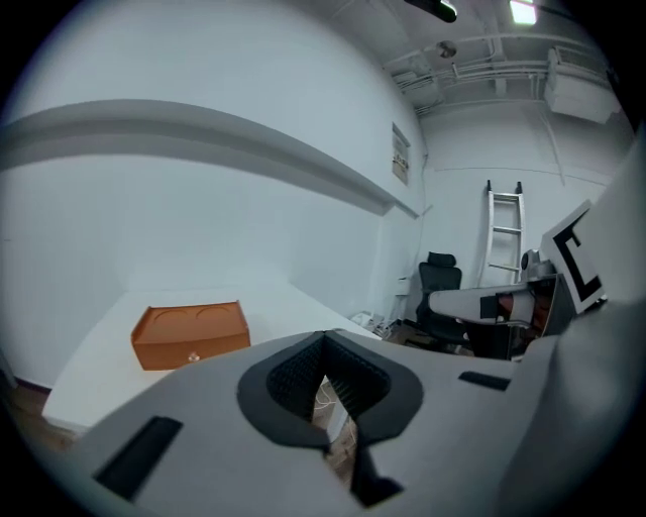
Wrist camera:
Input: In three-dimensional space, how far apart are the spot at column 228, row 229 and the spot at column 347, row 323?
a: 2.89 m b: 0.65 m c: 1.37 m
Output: b
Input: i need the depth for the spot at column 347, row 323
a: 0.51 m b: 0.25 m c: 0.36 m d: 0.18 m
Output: a
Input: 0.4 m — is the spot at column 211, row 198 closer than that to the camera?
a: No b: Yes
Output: a
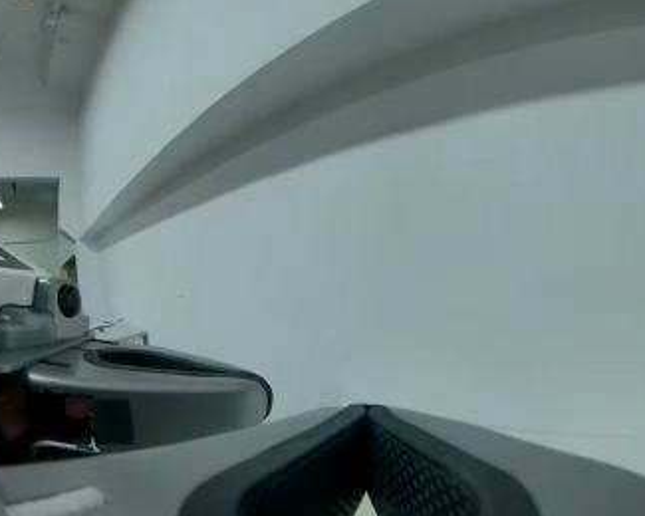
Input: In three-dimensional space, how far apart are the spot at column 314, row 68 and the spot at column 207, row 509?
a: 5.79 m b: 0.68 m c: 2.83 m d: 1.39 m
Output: b
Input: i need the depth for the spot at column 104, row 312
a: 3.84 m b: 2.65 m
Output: b
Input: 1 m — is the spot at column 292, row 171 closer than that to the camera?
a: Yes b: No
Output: a
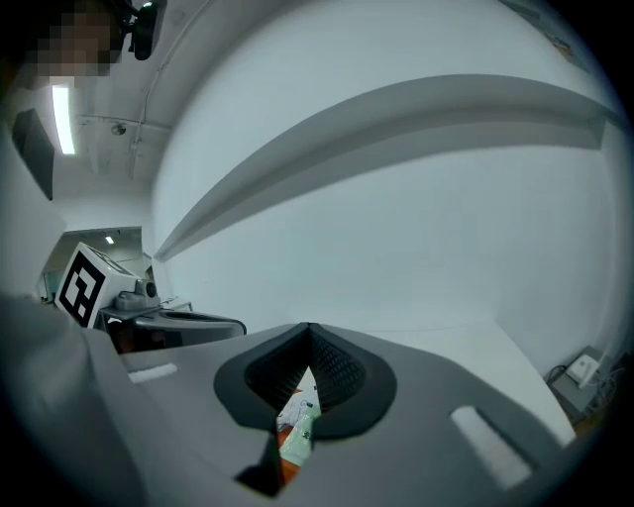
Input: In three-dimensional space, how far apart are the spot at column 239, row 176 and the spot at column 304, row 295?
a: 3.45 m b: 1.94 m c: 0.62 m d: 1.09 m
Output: c
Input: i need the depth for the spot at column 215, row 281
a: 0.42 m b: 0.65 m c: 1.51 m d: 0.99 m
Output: d
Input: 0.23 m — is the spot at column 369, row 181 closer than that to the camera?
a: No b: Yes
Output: a
